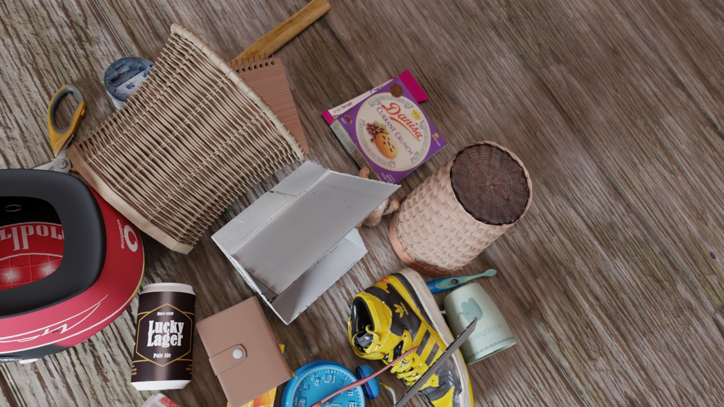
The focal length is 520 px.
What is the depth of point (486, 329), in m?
0.742
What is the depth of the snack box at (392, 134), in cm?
86.7
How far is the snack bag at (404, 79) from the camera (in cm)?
90.7
